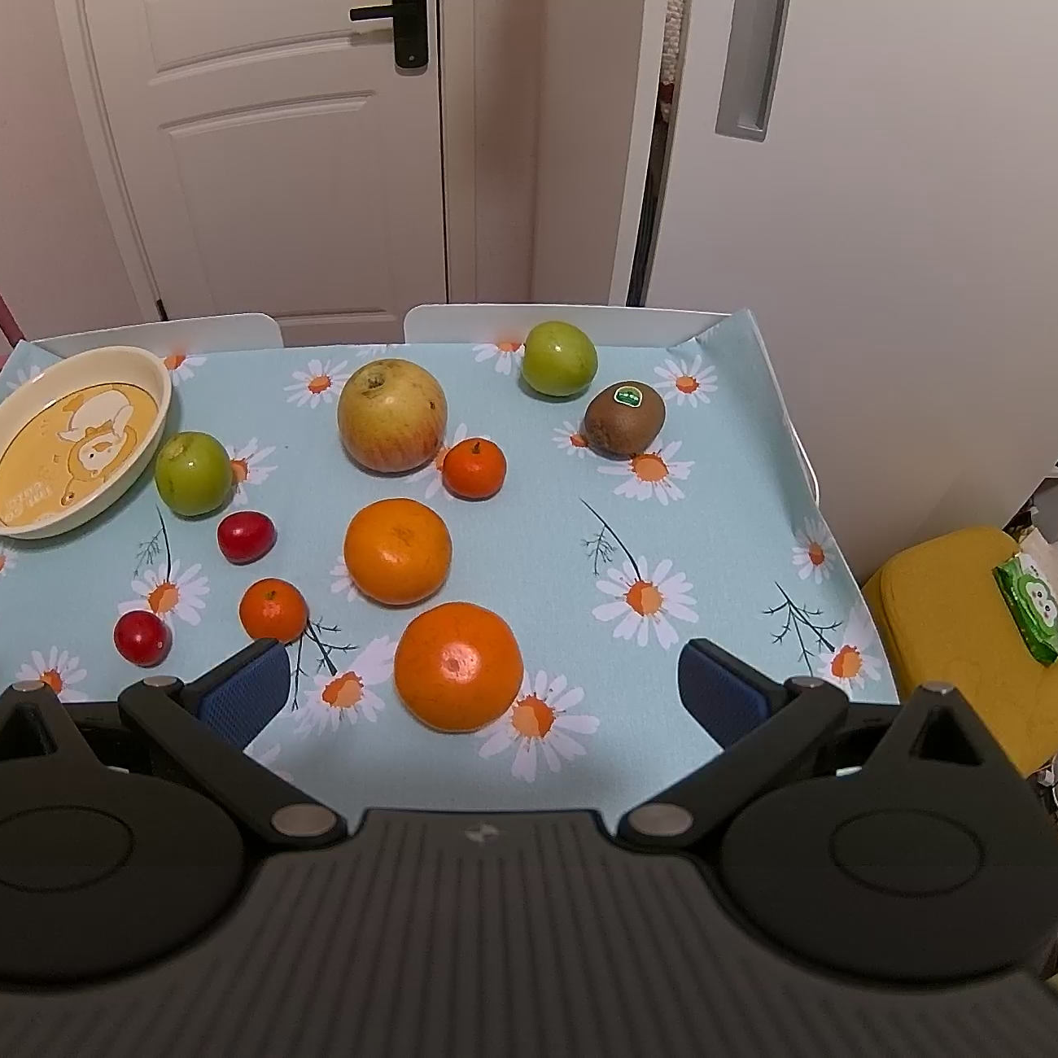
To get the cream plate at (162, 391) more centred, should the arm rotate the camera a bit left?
yes
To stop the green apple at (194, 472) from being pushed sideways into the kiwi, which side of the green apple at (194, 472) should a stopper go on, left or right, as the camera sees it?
right
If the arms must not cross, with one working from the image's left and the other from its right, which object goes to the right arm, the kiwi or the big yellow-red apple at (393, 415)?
the kiwi
